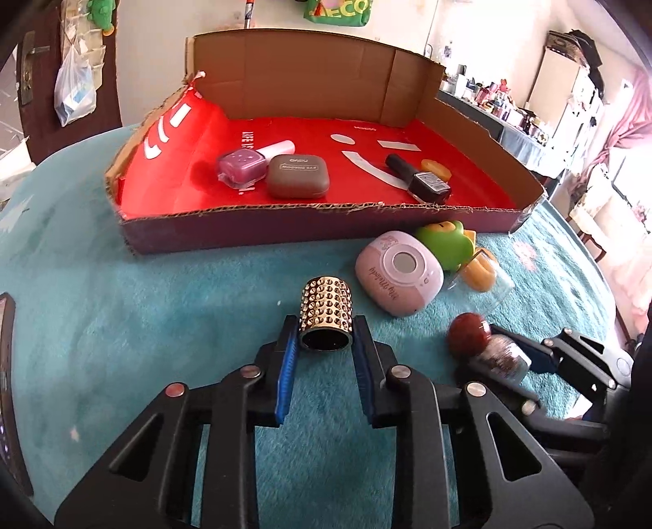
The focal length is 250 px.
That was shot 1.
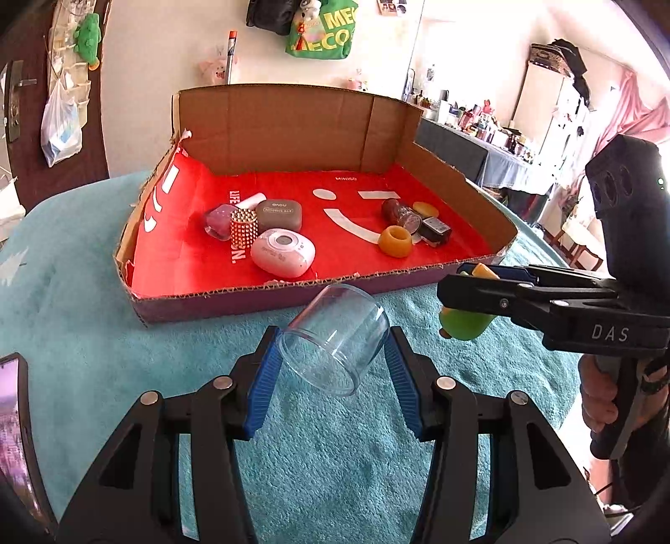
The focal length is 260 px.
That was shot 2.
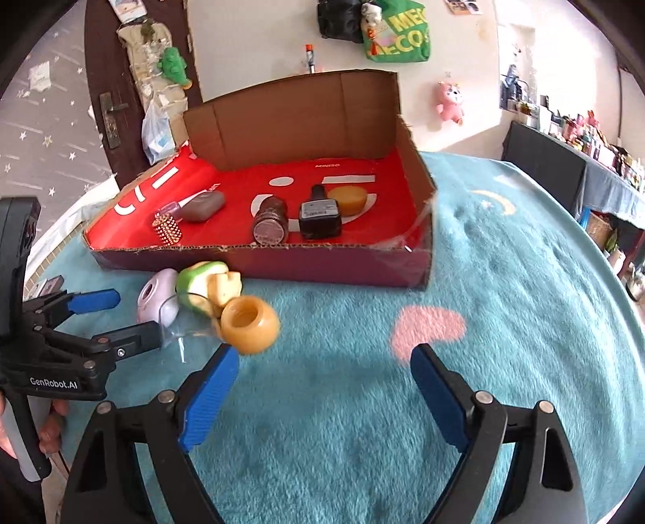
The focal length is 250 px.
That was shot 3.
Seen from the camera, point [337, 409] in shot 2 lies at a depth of 14.4cm.
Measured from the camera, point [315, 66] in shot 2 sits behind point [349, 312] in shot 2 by 95.6cm.
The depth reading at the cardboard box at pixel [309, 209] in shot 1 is 13.1cm.
